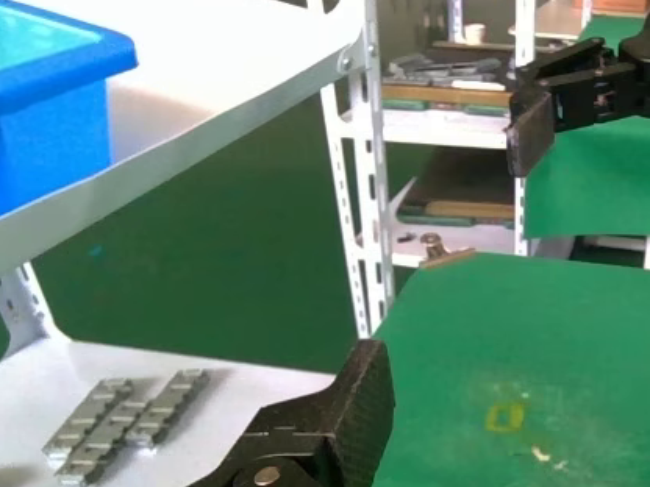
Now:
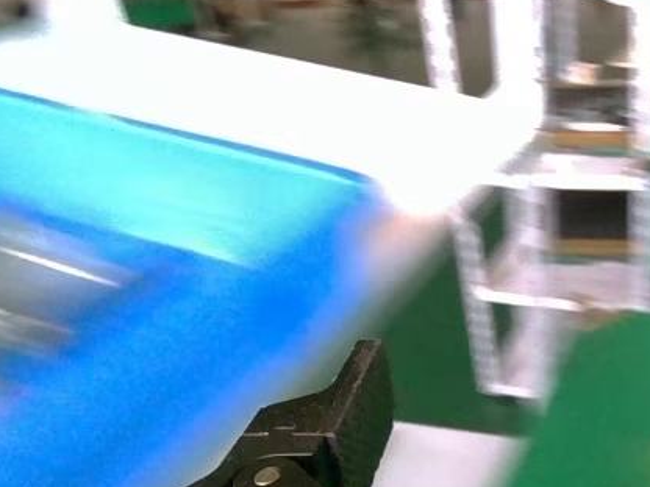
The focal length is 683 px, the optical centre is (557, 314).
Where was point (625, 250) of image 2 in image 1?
[508, 213]
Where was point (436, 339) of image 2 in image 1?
[309, 300]
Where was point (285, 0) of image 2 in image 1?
out of view
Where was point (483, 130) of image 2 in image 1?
[306, 39]
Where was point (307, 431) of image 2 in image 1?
on the gripper
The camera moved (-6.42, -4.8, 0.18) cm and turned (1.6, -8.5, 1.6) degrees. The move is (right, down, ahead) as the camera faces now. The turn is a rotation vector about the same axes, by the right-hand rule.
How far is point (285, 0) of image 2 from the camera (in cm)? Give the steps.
In image 1: out of view, so can't triangulate
Estimated depth ~ 515.1 cm
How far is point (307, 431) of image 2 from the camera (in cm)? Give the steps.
In image 1: it moves with the camera, so can't triangulate
Estimated depth ~ 12.0 cm
